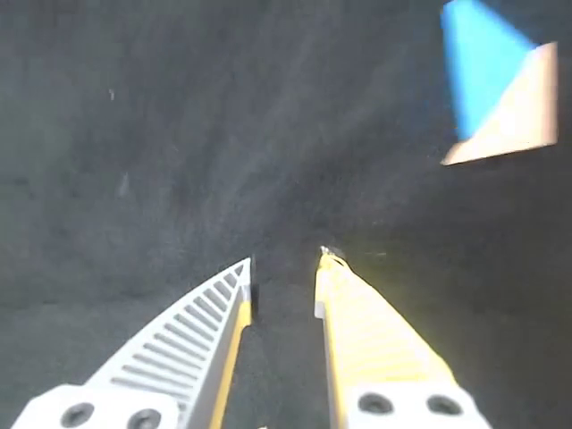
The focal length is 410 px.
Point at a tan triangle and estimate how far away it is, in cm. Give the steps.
Pixel: (514, 124)
Edge pixels: (499, 103), (549, 144)
Size in the image = √((549 − 499)² + (144 − 103)²) = 65 px
True size ≈ 2.7 cm
Distance from the camera = focal length × true size ÷ size in the image = 410 × 2.7 ÷ 65 = 17.0 cm
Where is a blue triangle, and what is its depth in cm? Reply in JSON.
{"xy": [483, 66], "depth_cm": 15.8}
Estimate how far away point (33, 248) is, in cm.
17.3
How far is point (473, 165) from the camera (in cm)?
16.7
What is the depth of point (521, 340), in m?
0.181
